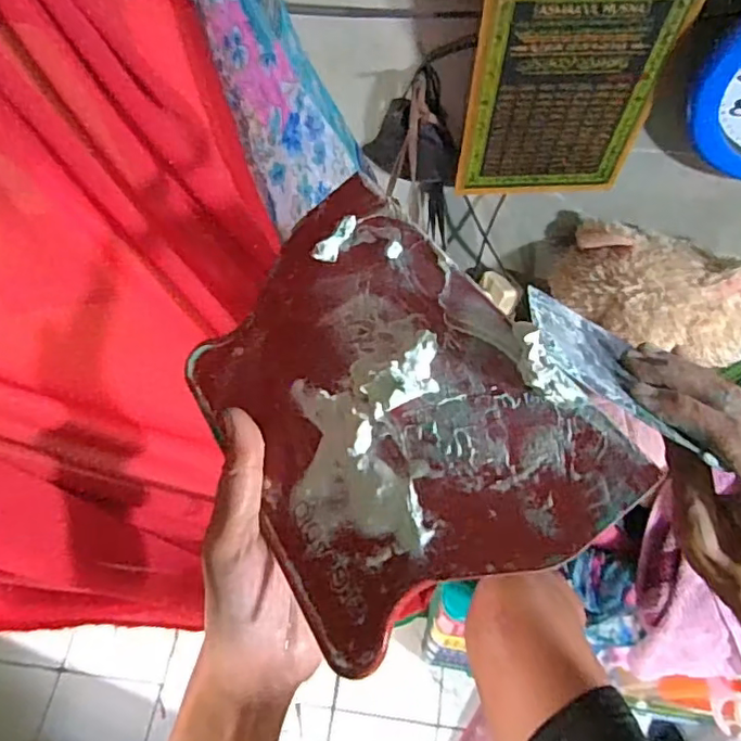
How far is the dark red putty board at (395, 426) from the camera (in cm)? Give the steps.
Opposite edges: (280, 248), (582, 550)
Physical span ≈ 19.1 cm
Span in the image = √((582 - 280)² + (550 - 248)²) = 427 px
Focal length ≈ 620 px
Depth = focal length × physical span / span in the image = 620 × 19.1 / 427 = 27.7 cm
